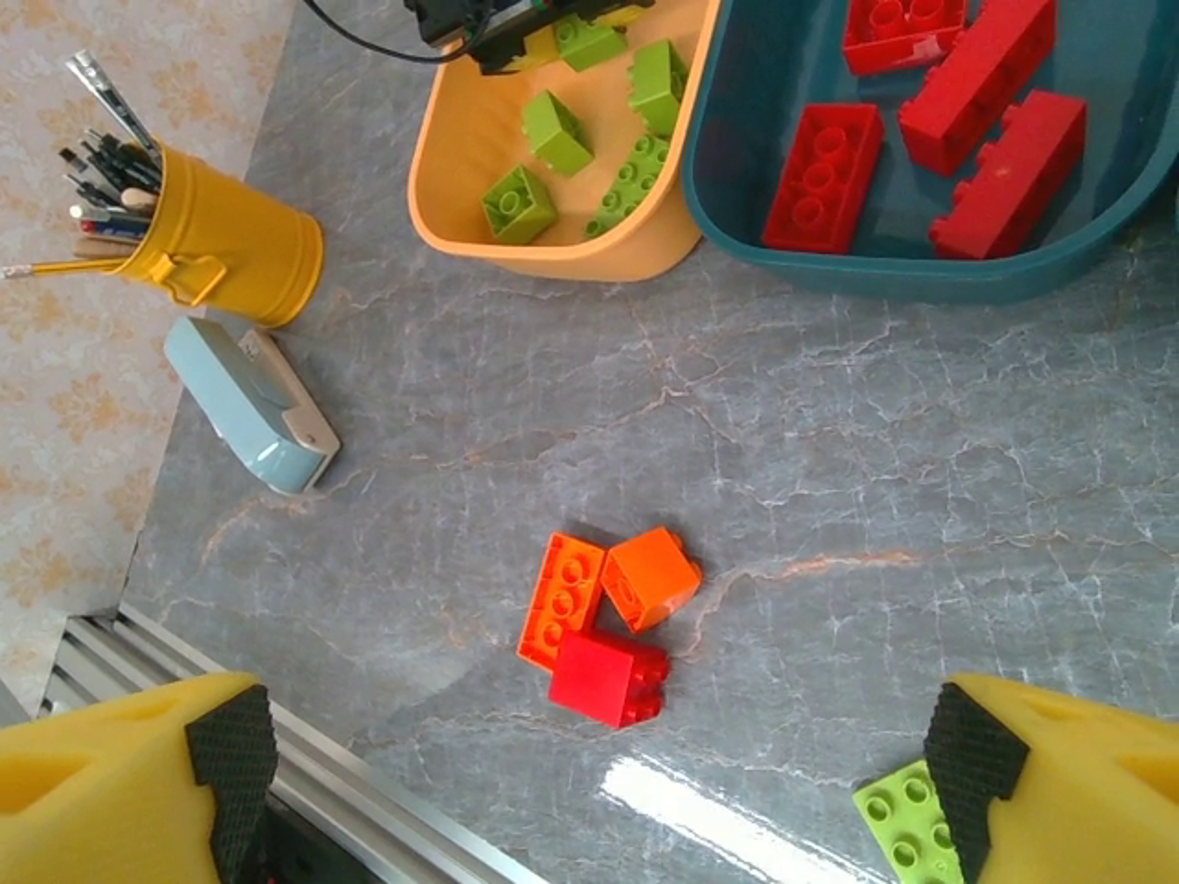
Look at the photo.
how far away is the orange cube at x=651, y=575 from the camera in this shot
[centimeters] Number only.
31.3
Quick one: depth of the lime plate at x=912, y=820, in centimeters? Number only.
25.6
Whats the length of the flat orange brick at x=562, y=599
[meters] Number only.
0.063
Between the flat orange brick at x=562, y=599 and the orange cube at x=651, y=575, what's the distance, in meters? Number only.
0.060
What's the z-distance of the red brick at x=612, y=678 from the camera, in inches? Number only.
12.0
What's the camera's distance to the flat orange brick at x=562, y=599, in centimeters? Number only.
35.3
